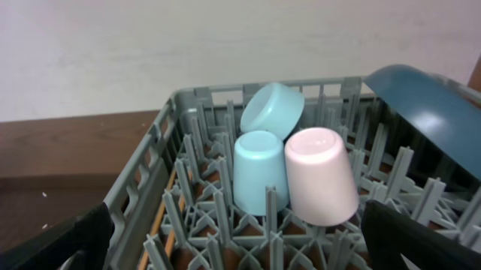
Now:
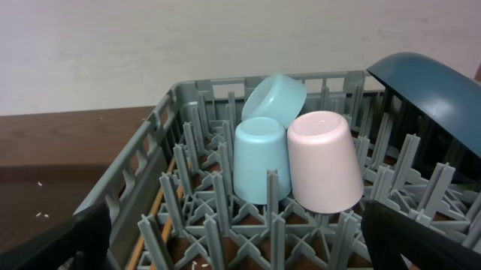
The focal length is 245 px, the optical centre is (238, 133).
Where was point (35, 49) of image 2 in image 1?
[34, 57]
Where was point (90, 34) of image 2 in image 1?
[88, 41]
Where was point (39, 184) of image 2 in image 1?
[44, 194]
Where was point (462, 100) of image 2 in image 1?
[453, 117]
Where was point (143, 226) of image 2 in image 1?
[148, 246]
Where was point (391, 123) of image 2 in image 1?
[386, 131]
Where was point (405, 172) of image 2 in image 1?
[399, 183]
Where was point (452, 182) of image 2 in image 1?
[445, 191]
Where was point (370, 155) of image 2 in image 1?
[366, 163]
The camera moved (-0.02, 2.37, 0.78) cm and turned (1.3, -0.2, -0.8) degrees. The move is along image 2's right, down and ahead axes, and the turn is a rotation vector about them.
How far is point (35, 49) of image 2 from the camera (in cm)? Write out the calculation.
Match in image 1: (34, 57)
Lens distortion: small
Corrected for the turn = (34, 57) rotated by (-1.3, 0.2, 0.8) degrees = (38, 60)
Parallax in y = 60 - 49 = 11 px
Pixels from centre = 60 - 133 = -73 px
Depth = (focal length · move down - pixels from centre · move ahead) / parallax = (245 · 2.37 - (-73) · 0.78) / 11 = (580.65 - (-56.94)) / 11 = 637.59 / 11 = 58.0 cm
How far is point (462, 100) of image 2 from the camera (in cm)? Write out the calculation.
Match in image 1: (453, 117)
Lens distortion: small
Corrected for the turn = (453, 117) rotated by (-1.3, 0.2, 0.8) degrees = (454, 126)
Parallax in y = 126 - 100 = 26 px
Pixels from centre = 126 - 133 = -7 px
Depth = (focal length · move down - pixels from centre · move ahead) / parallax = (245 · 2.37 - (-7) · 0.78) / 26 = (580.65 - (-5.46)) / 26 = 586.11 / 26 = 22.5 cm
